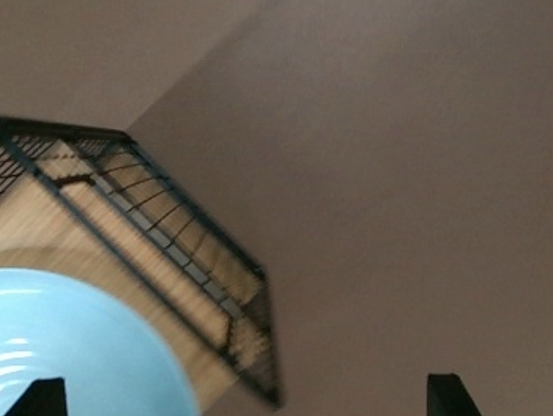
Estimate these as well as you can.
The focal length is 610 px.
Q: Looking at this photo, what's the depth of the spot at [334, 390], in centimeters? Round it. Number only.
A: 51
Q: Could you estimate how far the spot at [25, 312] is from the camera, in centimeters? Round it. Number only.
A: 31
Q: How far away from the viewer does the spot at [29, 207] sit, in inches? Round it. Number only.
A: 12
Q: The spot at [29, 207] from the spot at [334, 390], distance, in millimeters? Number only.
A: 298
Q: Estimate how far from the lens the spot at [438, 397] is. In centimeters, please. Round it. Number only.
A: 14
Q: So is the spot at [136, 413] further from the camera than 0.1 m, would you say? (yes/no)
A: Yes
